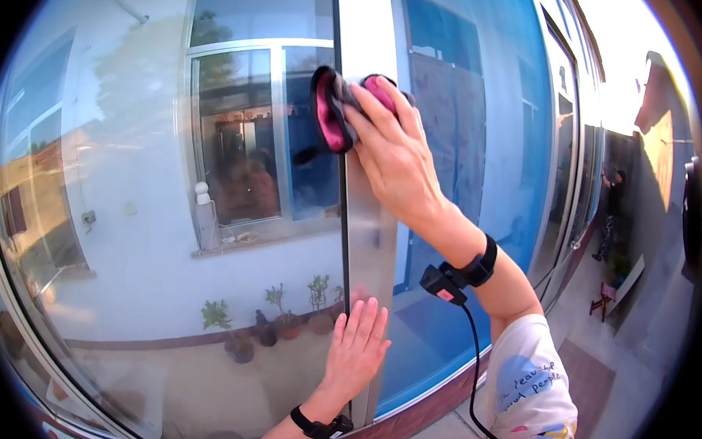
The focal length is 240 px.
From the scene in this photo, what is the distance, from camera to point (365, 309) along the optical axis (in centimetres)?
31.2

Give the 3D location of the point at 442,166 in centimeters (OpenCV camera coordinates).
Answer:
(79.9, -45.4, 193.3)

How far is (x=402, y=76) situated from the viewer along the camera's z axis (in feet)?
4.872

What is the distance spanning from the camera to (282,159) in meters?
1.447

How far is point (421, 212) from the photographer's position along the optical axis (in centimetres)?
22.7

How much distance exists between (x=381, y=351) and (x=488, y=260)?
0.686 feet

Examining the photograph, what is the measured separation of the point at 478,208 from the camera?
8.006ft

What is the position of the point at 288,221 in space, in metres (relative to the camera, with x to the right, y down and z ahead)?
(-0.406, 0.014, 1.523)

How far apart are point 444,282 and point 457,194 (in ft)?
6.754

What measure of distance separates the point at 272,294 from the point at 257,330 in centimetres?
29.1

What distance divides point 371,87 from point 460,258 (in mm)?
207

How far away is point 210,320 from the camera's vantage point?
4.082ft

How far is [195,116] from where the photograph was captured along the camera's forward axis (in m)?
1.111

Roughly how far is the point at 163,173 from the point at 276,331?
6.237ft

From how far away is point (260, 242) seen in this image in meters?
1.406

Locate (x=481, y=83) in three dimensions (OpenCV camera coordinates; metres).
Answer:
(1.393, -1.415, 1.923)

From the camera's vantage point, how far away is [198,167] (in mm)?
1235

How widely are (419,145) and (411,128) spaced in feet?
0.064
